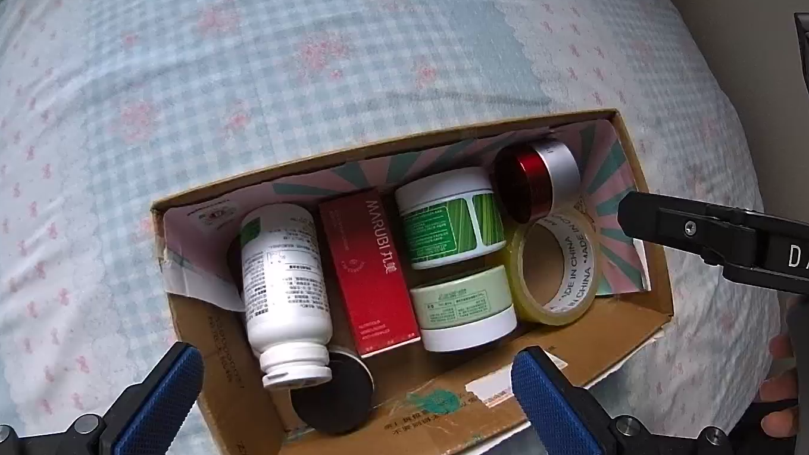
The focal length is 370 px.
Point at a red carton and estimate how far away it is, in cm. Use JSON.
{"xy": [371, 272], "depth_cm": 23.2}
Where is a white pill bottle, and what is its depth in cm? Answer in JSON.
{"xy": [285, 290], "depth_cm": 19.3}
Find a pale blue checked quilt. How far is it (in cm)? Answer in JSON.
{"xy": [240, 58], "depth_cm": 27.5}
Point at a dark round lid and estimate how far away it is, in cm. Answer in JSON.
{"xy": [339, 403], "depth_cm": 21.2}
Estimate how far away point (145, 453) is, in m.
0.07
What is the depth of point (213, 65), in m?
0.27
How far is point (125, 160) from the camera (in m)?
0.26
